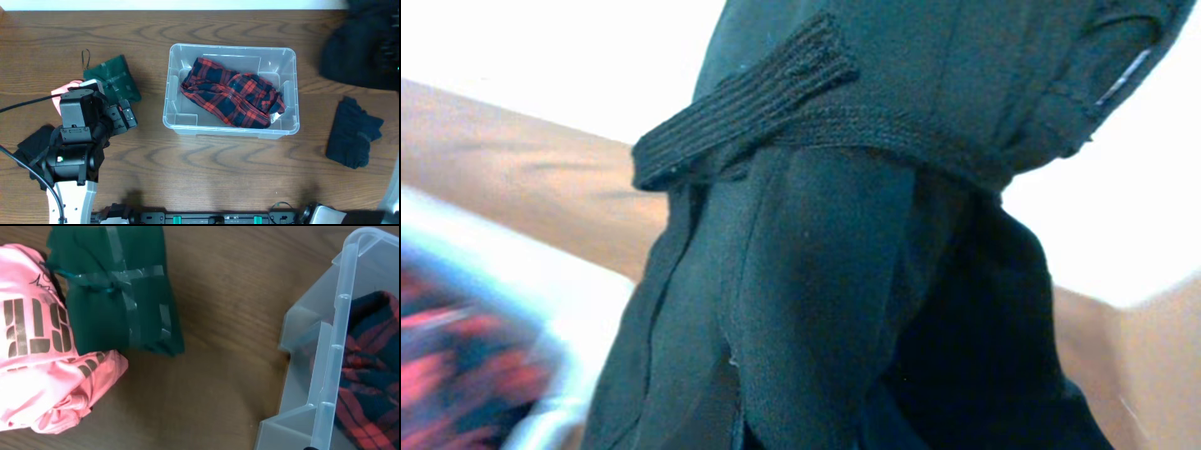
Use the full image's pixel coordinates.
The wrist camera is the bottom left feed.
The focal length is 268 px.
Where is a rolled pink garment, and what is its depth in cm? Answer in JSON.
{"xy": [9, 342], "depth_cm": 26.6}
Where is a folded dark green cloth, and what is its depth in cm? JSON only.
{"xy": [119, 290], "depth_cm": 29.3}
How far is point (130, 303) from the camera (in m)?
0.29
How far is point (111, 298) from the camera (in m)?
0.29
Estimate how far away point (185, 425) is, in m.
0.32
